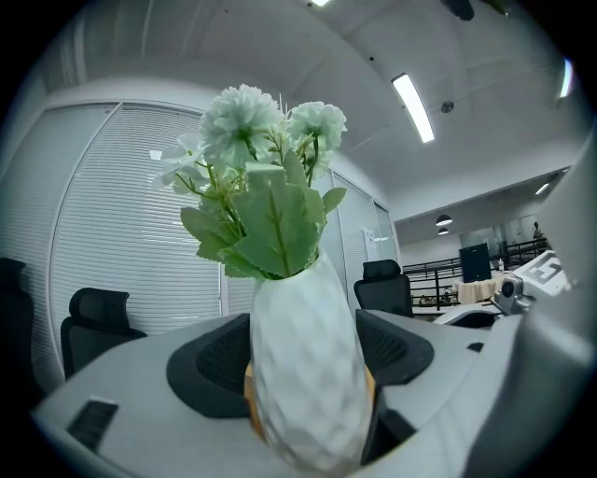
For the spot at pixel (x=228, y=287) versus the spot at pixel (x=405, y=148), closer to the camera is the spot at pixel (x=228, y=287).
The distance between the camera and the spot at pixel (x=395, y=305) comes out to 95 centimetres.
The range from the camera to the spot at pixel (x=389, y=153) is 244 centimetres.
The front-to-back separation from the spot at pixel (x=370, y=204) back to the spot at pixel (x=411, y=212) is 34 centimetres.
